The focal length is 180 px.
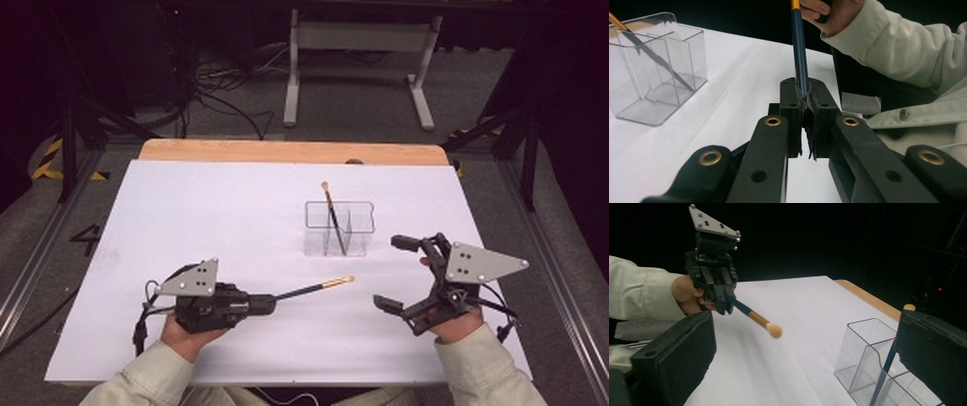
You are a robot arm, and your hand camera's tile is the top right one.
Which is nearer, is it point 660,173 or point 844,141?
point 844,141

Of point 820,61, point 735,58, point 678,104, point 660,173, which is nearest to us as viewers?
point 660,173

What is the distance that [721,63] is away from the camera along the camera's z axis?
0.38 metres

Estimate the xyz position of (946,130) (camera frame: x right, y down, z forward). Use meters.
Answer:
(0.197, 0.036, 0.226)

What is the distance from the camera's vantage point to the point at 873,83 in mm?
468

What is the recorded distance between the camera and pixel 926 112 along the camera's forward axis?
0.25 metres

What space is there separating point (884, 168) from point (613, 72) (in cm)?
25.0

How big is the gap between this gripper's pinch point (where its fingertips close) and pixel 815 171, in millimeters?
130

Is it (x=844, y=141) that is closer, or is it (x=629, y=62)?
(x=844, y=141)

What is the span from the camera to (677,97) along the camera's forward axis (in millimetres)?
249

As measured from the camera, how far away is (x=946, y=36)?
1.123ft

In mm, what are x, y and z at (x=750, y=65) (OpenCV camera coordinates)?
(-81, -78, 394)

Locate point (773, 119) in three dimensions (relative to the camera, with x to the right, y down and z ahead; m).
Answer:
(-0.006, 0.008, 0.077)

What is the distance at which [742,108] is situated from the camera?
0.922 feet

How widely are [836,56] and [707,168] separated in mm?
476

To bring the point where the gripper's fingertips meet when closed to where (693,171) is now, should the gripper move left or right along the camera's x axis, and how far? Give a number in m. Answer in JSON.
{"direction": "left", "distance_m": 0.037}

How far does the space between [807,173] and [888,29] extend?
0.945 feet

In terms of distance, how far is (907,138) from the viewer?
26.1 centimetres

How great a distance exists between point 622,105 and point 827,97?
0.824 feet

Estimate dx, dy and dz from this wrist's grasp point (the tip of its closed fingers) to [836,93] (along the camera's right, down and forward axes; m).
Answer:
(0.085, -0.018, 0.248)

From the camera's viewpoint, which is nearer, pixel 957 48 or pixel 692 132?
pixel 692 132

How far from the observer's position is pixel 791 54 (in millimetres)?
479

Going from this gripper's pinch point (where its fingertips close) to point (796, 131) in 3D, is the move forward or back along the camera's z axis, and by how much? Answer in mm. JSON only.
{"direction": "back", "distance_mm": 27}

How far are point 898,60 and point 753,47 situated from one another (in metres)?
0.34

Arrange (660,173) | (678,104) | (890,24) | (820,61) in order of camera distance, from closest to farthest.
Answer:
1. (660,173)
2. (678,104)
3. (890,24)
4. (820,61)

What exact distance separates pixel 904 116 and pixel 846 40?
162 millimetres

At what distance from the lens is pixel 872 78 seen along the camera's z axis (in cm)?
46.9
